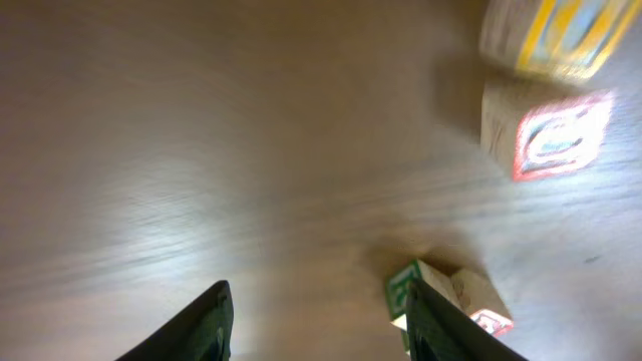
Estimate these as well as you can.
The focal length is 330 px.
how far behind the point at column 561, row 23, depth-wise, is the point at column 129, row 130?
Approximately 5.2 cm

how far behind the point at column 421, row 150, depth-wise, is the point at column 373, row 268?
Approximately 4.8 cm

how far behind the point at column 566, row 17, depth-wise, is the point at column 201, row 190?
Approximately 7.2 cm

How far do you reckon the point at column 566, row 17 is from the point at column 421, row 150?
Approximately 7.4 cm

